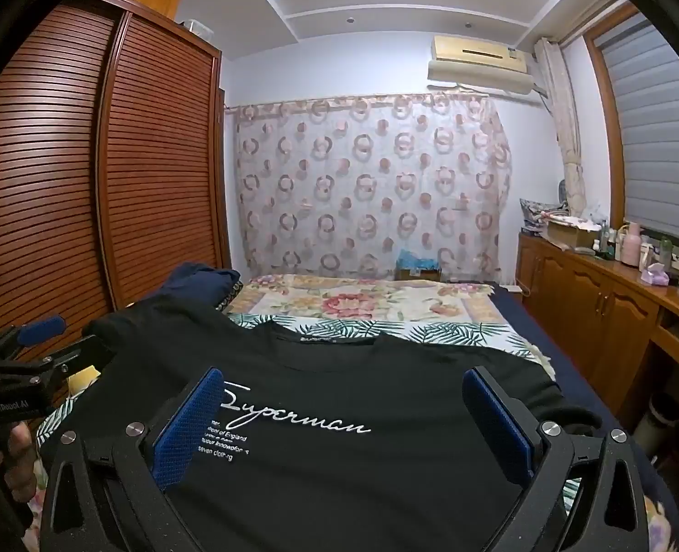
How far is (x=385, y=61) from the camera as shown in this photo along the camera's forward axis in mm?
1746

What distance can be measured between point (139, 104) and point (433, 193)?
1912 millimetres

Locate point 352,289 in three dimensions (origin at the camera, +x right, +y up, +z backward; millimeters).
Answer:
(67, -66, -1447)

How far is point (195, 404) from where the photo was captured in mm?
81

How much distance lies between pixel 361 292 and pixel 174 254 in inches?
35.16

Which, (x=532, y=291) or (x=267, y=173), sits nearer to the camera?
(x=532, y=291)

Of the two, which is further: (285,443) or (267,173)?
(267,173)

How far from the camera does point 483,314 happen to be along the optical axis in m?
1.068

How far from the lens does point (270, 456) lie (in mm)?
216

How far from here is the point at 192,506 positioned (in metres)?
0.148

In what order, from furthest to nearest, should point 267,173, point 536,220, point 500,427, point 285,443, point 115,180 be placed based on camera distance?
point 267,173, point 536,220, point 115,180, point 285,443, point 500,427

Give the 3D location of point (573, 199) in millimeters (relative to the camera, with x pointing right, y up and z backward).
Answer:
(1665, 572, -1451)

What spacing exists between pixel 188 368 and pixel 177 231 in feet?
3.095

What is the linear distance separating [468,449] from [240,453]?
213mm

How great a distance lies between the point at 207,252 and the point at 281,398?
1.177 metres

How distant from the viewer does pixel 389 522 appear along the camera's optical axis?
0.474ft

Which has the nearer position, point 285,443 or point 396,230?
point 285,443

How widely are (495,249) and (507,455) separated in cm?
221.8

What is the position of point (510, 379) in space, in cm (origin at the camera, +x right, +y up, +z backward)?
(22.6, -13.4, -30.7)

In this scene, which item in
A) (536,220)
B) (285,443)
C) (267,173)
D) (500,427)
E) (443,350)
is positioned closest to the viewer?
(500,427)

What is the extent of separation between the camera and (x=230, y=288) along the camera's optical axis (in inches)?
20.40

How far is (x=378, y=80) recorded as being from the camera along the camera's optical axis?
1.805 metres

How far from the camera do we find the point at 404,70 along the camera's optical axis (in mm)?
1743
